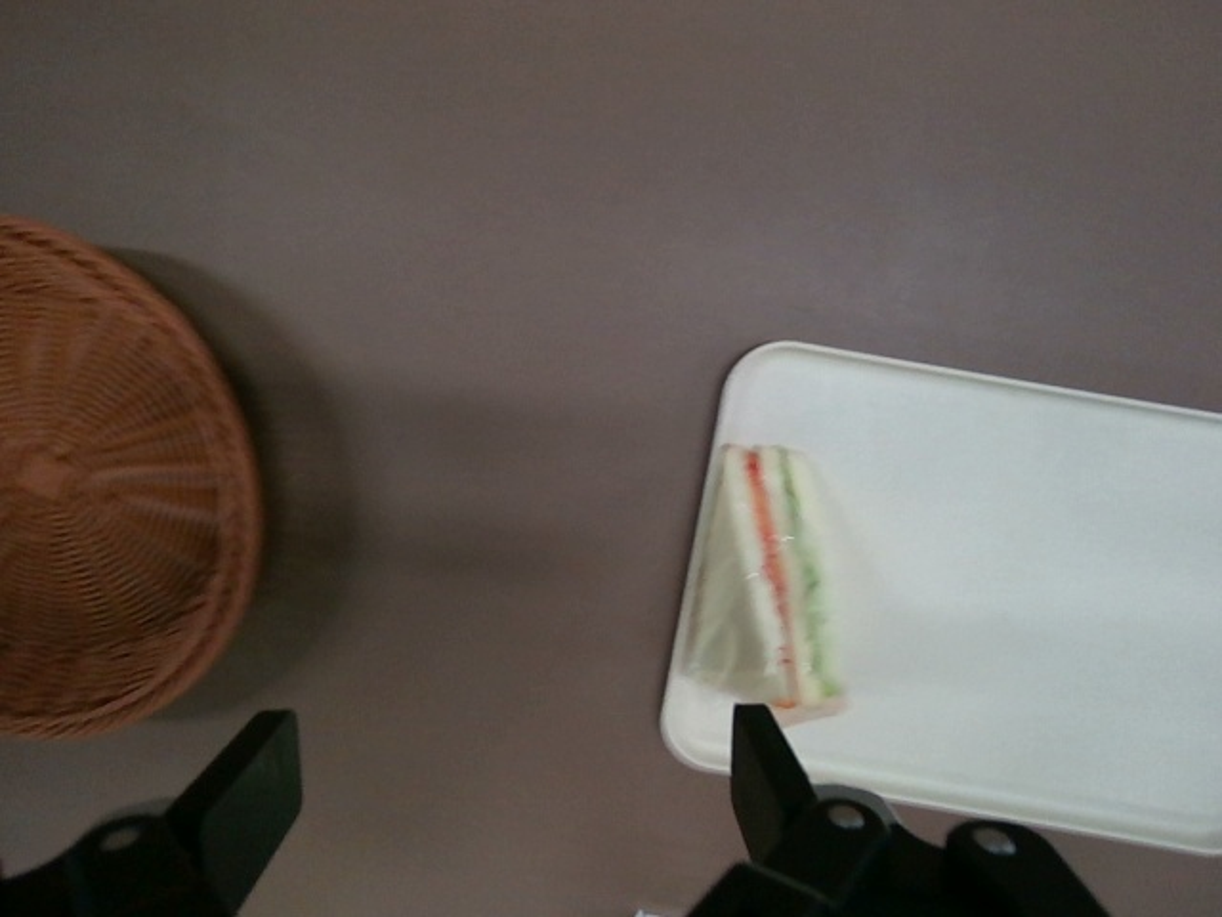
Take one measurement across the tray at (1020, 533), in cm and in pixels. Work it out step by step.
Actual size ≈ 26.4 cm
Edges: (940, 807), (1012, 381)
Apparent size = √((1012 - 940)² + (807 - 381)²) = 432 px
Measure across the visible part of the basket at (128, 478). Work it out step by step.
Actual size ≈ 24.9 cm
Edges: (130, 272), (130, 721)
Apparent size = 721 - 272 = 449 px
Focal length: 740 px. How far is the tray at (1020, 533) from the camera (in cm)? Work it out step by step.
Distance from the camera = focal length × actual size / apparent size = 740 × 26.4 / 432 = 45.2 cm
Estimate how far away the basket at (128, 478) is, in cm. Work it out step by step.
Distance from the camera = focal length × actual size / apparent size = 740 × 24.9 / 449 = 41.0 cm
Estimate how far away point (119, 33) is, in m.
0.408
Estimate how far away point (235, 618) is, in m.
0.406
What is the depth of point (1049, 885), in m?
0.091
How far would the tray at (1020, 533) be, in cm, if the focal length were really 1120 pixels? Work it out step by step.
Distance from the camera = focal length × actual size / apparent size = 1120 × 26.4 / 432 = 68.4 cm
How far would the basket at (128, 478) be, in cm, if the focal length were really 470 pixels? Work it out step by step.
Distance from the camera = focal length × actual size / apparent size = 470 × 24.9 / 449 = 26.1 cm
